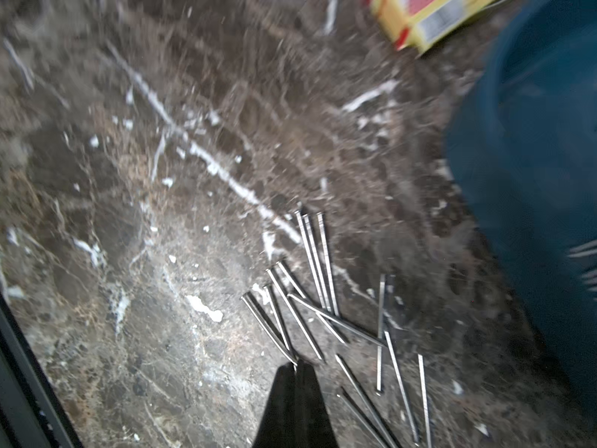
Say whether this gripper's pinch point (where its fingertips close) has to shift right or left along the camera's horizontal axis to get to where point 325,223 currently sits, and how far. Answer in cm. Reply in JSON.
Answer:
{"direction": "right", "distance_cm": 2.1}

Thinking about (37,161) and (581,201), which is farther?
(37,161)

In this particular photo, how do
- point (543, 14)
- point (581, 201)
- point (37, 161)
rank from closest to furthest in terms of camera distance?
1. point (543, 14)
2. point (581, 201)
3. point (37, 161)

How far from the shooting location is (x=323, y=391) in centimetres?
17.4

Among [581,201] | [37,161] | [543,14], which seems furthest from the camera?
[37,161]

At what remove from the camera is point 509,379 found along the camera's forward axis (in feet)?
0.55

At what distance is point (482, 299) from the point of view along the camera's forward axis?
170 millimetres

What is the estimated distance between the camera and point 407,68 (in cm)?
17.9

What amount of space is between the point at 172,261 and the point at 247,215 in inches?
2.61

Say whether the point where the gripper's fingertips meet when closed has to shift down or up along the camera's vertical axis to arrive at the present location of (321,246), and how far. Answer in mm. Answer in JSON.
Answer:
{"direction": "up", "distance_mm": 37}

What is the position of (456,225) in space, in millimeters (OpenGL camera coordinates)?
(107, -1, -173)

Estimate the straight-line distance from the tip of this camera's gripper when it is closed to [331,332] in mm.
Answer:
88

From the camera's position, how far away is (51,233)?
0.20 meters

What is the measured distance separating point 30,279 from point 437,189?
318 millimetres

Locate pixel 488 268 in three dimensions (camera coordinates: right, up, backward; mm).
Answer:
(126, -28, -170)

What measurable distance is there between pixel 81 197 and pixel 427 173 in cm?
26.1

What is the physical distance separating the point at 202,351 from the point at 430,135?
217 millimetres

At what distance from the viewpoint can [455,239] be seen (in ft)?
0.57

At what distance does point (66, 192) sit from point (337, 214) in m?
0.21

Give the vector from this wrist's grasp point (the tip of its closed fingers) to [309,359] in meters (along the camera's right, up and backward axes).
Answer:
(0.010, -0.037, -0.082)

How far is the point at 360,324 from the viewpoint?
17.5cm

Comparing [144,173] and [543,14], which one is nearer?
[543,14]

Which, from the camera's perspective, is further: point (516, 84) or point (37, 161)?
point (37, 161)

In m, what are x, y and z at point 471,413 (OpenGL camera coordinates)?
(0.115, -0.117, -0.167)

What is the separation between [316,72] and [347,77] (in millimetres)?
22

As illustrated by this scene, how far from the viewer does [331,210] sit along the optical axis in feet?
0.59

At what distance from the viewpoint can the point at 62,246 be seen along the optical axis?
193 millimetres
